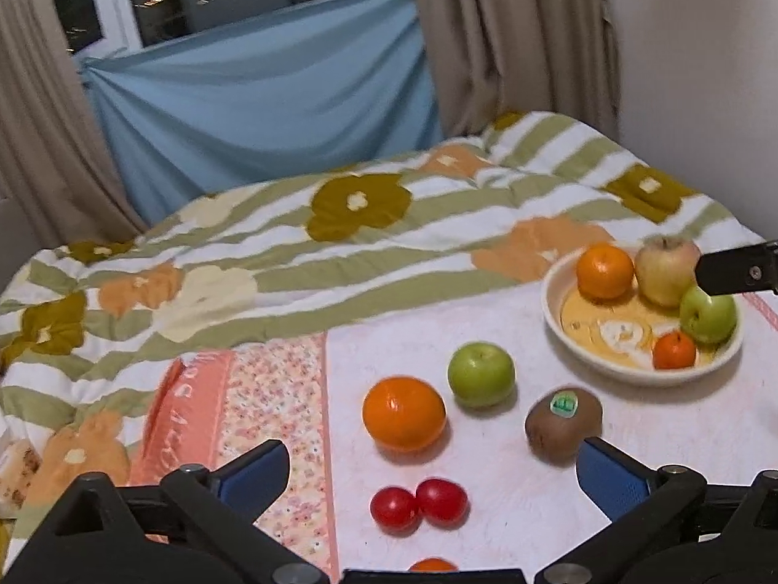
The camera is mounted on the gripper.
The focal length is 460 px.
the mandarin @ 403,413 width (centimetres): 6.1
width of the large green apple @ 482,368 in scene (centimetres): 5.2
